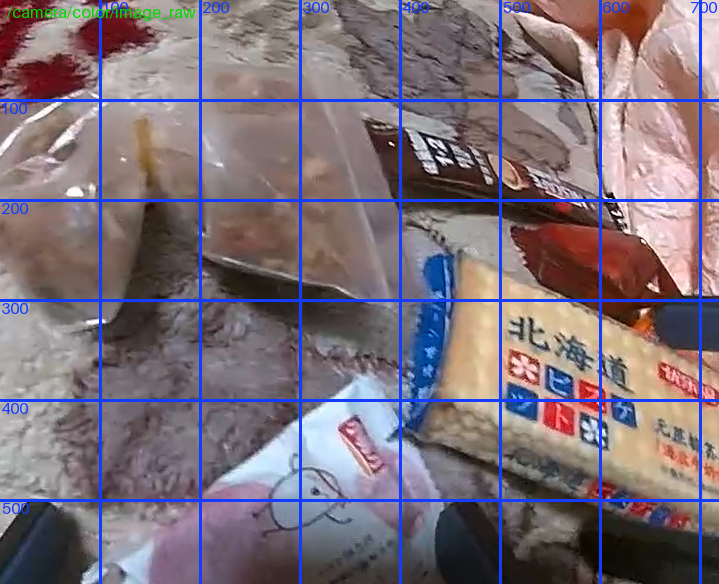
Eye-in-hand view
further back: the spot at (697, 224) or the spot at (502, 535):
spot at (697, 224)
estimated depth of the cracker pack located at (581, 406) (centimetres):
12
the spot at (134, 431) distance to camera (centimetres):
10
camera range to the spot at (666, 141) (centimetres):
23
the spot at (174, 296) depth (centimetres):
13
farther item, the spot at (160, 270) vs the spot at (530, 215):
spot at (530, 215)
